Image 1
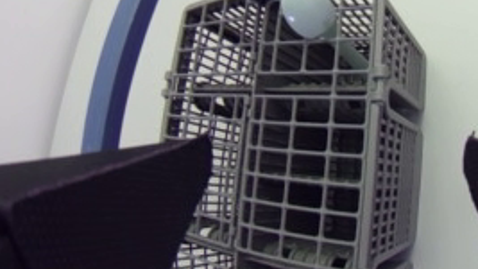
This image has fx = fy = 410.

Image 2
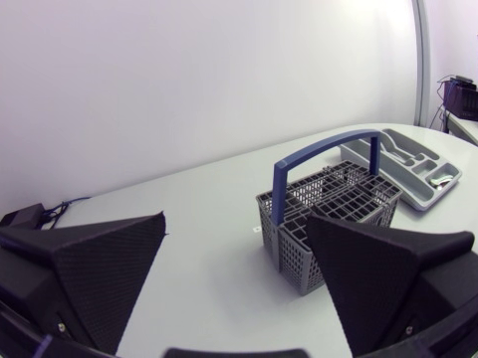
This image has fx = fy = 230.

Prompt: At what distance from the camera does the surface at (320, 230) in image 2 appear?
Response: 9.3 centimeters.

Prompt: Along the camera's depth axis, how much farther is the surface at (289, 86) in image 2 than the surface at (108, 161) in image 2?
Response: 10.6 centimeters.

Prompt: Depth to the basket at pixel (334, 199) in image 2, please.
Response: 33.0 centimeters.

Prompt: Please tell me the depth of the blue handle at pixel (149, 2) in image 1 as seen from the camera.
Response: 15.9 centimeters.

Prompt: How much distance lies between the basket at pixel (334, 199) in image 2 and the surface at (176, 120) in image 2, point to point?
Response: 53.7 centimeters.

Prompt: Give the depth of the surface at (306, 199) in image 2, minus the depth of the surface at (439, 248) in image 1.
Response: 8.9 centimeters.

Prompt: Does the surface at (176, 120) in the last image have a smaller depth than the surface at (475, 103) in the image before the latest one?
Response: Nope.

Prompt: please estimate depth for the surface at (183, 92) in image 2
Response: 64.5 centimeters.

